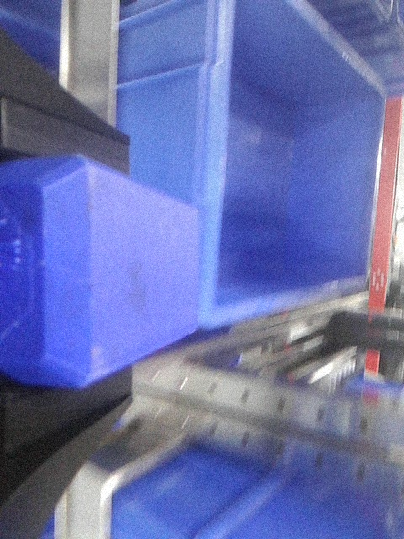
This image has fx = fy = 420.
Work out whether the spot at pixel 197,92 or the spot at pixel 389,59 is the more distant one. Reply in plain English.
The farther one is the spot at pixel 389,59.
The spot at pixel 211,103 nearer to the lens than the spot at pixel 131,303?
nope
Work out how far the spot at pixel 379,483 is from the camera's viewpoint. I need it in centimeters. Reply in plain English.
Close to 47 centimetres.
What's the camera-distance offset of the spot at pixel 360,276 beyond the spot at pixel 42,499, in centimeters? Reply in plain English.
67 centimetres, approximately.
